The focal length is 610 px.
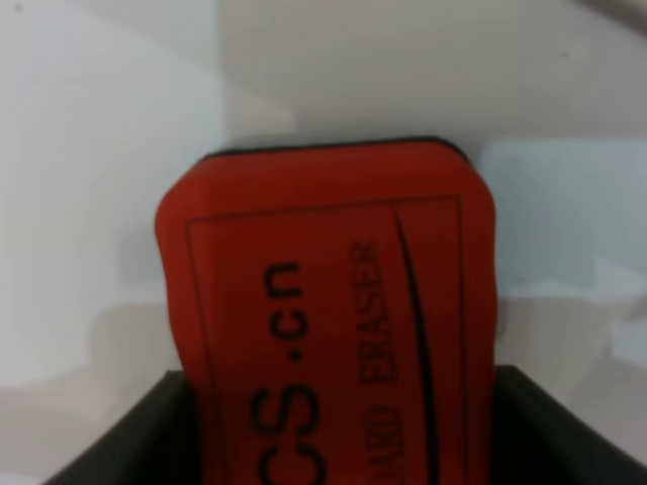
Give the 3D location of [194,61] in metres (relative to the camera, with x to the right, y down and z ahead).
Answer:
(-0.022, -0.032, 0.104)

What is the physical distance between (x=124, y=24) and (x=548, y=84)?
2.88 inches

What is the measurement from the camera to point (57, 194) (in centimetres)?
11.2

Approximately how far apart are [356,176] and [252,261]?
2.2cm

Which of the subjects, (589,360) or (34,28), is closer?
(34,28)

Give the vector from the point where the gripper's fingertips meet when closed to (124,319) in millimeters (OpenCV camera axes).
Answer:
(-43, -16, 1)

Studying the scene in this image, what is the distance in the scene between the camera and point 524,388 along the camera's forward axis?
10.4 cm

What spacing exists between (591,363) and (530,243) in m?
0.031

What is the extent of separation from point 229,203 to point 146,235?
2.6 centimetres

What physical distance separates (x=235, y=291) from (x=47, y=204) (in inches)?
1.58

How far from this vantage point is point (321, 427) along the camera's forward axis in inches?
4.24

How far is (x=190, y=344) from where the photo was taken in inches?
4.10

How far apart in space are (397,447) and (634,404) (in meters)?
0.058

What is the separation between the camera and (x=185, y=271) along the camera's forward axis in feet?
0.332

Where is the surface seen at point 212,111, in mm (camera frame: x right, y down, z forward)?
(-19, -24, 107)

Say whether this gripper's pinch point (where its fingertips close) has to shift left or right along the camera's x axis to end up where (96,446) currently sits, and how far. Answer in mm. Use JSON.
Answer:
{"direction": "left", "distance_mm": 38}

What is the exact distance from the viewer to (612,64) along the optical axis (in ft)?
0.351

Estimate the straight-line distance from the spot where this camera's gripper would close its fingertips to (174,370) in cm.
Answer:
3.4

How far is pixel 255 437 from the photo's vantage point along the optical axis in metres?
0.108

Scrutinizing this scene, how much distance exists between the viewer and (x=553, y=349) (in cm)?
12.6

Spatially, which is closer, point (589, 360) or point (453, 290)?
point (453, 290)

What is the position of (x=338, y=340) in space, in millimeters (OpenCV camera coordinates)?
(3, 16, 104)

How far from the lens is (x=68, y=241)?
0.115 meters
